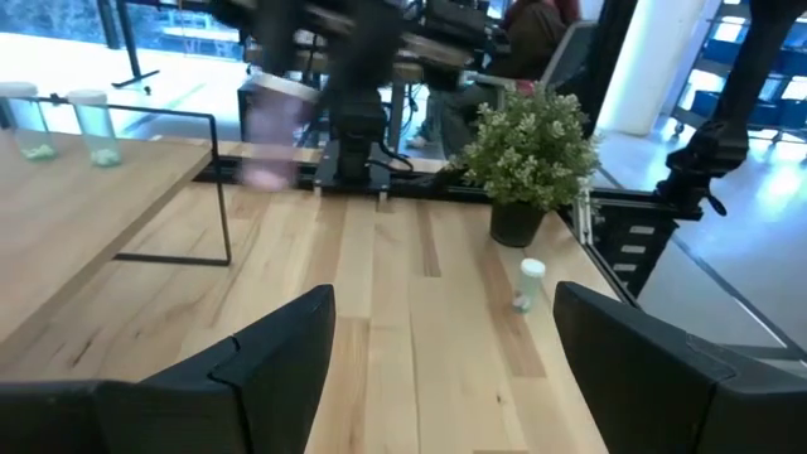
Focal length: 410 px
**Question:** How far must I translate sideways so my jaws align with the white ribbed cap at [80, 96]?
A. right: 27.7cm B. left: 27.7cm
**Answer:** B.

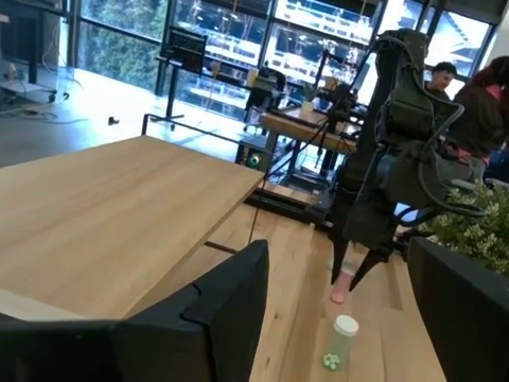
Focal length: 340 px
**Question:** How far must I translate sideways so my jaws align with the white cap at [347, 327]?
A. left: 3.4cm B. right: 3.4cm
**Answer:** B.

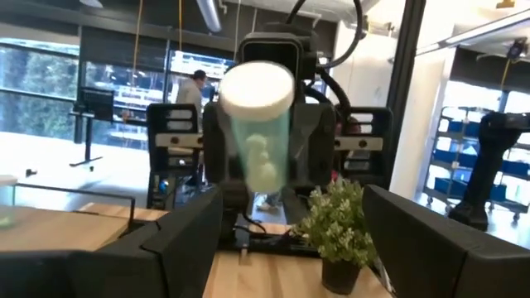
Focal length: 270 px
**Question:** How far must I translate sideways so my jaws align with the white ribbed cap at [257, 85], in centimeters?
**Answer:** left: 1.4cm

